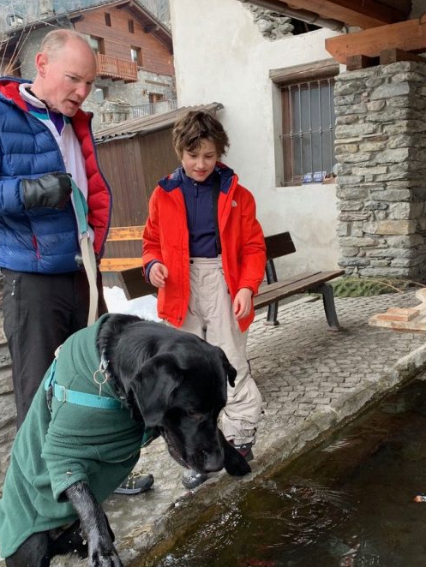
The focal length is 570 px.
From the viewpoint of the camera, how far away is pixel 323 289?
561 centimetres

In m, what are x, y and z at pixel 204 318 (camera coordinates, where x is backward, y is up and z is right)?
(-2.96, -0.18, -0.04)

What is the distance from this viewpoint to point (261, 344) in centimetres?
539

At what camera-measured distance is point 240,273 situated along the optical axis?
2.94 meters

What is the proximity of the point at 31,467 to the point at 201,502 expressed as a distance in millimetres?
1028

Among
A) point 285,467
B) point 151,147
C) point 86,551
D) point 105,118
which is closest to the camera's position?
point 86,551

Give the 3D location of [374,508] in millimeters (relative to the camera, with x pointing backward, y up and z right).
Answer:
(-2546, -1049, 751)

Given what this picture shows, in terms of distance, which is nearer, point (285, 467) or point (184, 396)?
point (184, 396)

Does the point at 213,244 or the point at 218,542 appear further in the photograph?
the point at 213,244

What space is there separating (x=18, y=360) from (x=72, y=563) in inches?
34.1

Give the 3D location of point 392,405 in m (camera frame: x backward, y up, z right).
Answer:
(-3.64, -0.80, 1.18)

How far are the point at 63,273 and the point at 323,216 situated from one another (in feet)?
22.7

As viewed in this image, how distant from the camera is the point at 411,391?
3.82 m

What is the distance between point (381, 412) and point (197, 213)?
1772mm

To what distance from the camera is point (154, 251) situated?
298 centimetres

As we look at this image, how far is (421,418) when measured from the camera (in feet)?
11.2

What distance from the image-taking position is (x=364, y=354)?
15.3 feet

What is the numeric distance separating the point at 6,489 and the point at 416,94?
6.74 meters

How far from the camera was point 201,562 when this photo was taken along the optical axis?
7.36 feet

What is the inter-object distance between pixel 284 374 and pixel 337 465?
4.80 feet

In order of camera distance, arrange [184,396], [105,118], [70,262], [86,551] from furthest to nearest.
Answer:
[105,118]
[70,262]
[86,551]
[184,396]

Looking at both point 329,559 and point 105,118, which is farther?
point 105,118

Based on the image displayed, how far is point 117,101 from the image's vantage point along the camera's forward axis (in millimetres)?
20164
